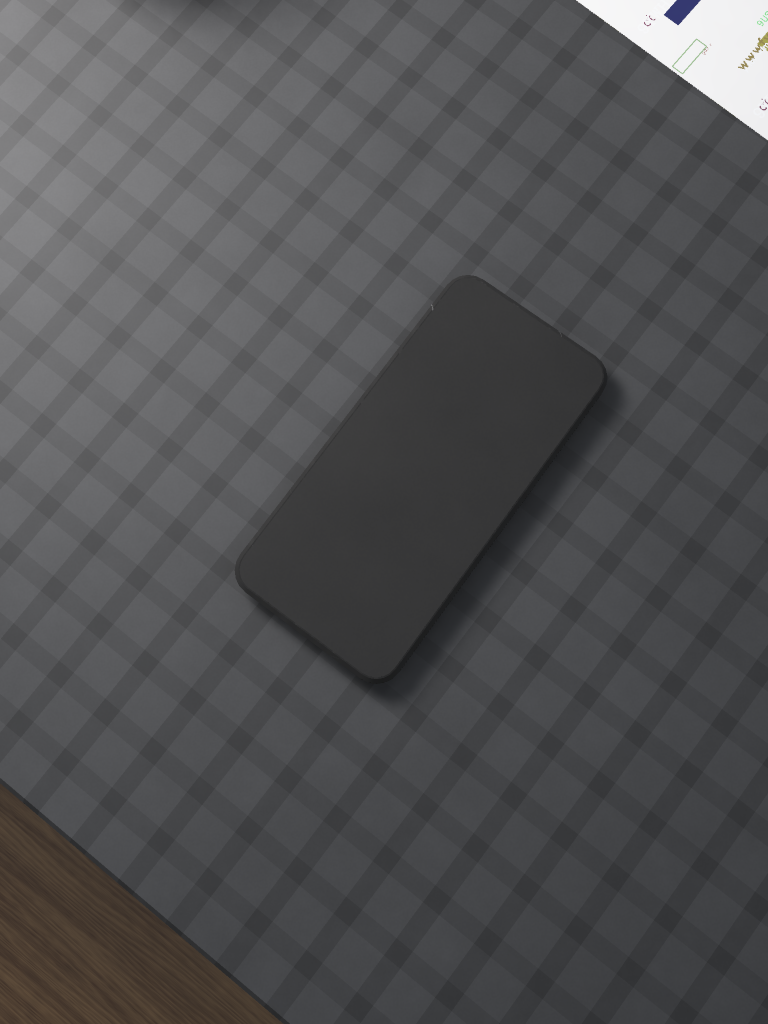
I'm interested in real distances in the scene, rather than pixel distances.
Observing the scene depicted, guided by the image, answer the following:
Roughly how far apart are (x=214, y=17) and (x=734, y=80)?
20.8cm

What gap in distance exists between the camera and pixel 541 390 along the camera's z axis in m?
0.38

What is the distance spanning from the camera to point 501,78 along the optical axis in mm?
414

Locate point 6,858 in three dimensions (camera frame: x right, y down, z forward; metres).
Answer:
(-0.381, 0.350, 1.060)

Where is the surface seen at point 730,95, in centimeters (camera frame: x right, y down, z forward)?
(13.6, -16.3, 41.1)

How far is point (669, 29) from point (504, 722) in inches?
10.98

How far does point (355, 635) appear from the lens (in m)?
0.37

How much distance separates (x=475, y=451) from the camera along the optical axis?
379 mm

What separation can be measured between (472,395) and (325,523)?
7.1cm

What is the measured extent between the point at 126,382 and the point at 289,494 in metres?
0.08

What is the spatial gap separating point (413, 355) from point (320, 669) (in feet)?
0.39

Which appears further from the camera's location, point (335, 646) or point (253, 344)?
point (253, 344)

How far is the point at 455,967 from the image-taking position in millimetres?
355

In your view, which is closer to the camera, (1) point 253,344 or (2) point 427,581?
(2) point 427,581

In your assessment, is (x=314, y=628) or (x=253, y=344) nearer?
(x=314, y=628)

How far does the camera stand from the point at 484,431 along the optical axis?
14.96 inches

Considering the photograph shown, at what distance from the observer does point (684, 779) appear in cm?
36.5

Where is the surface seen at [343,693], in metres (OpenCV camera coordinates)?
(-0.014, 0.064, 0.372)

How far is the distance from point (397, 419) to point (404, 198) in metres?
0.09

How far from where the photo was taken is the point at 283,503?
376 millimetres

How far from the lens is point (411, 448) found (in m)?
0.38
